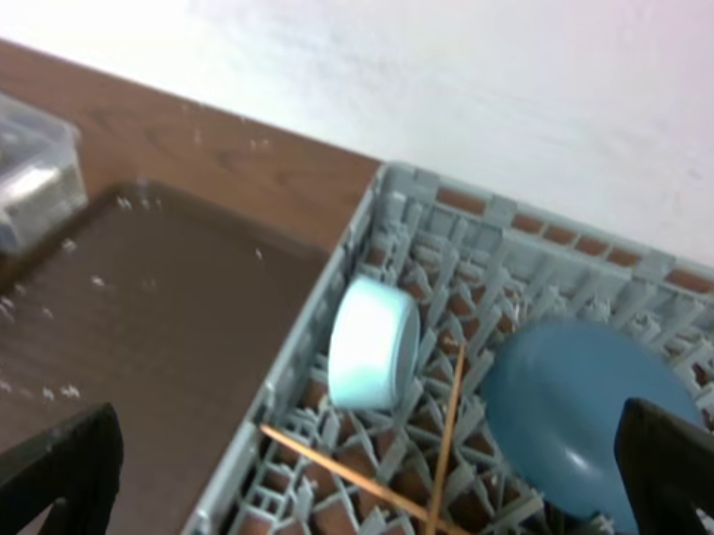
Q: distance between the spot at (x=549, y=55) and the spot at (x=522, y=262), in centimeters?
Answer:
24.8 cm
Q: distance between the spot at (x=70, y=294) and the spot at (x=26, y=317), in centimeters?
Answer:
4.3 cm
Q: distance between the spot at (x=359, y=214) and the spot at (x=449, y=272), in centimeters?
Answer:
11.9 cm
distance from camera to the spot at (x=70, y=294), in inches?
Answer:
19.8 in
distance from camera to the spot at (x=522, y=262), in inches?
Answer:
23.1 in
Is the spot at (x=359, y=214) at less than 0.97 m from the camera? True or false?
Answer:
true
